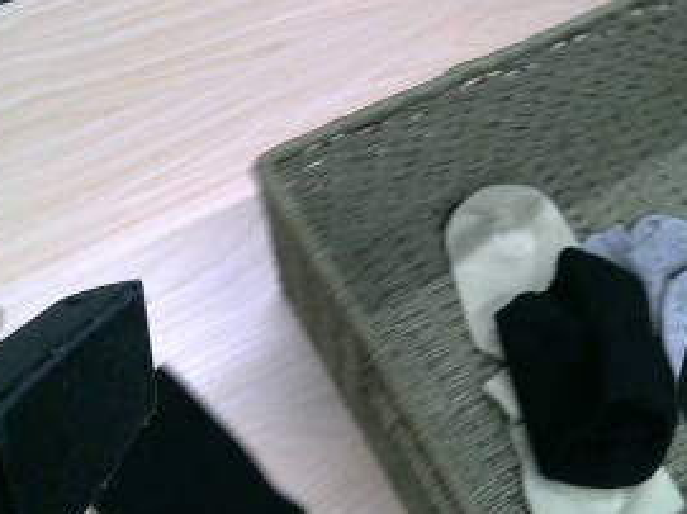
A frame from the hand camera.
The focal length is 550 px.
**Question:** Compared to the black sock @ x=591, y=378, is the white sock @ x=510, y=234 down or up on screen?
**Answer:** Up

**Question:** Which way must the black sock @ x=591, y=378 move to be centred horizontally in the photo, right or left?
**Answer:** Left

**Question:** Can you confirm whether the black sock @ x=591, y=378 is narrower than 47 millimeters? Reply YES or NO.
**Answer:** NO

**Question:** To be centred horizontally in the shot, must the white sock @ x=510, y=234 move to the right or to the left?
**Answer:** Left

